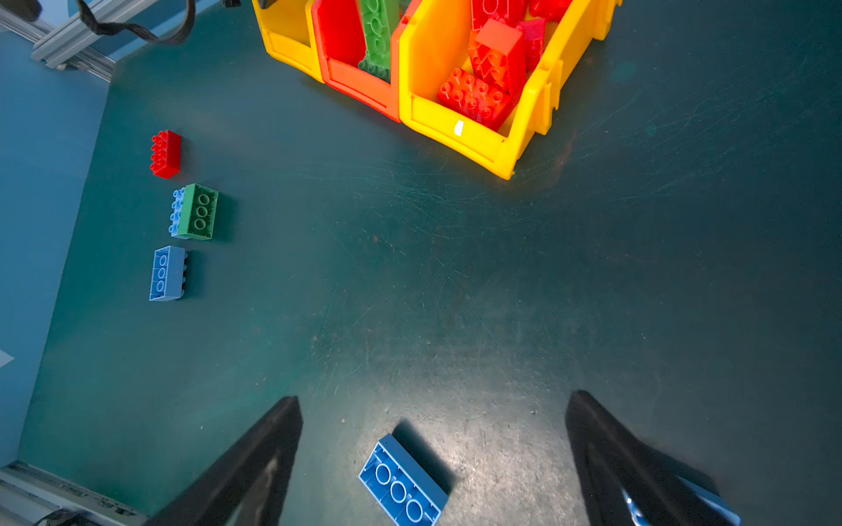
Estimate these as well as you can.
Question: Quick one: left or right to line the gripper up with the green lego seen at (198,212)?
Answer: Left.

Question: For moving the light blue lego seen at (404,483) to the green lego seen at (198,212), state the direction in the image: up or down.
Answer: Up.

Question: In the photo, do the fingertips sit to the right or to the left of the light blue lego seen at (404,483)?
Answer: Right.

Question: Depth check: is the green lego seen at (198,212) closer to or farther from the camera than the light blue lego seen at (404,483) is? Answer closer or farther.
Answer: Farther.

